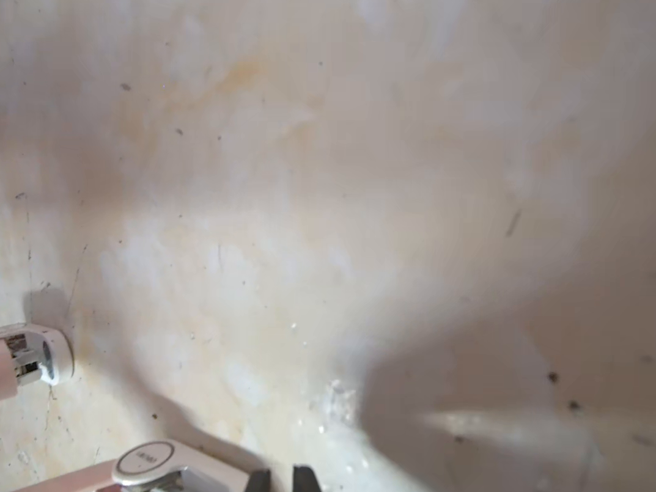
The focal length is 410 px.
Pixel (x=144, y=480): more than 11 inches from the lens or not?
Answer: No.
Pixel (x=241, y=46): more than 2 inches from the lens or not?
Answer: Yes.
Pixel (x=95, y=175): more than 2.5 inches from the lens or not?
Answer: Yes.
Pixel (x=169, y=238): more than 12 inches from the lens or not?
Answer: No.
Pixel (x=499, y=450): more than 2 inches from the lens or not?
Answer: Yes.
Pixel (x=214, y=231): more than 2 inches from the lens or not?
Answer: Yes.
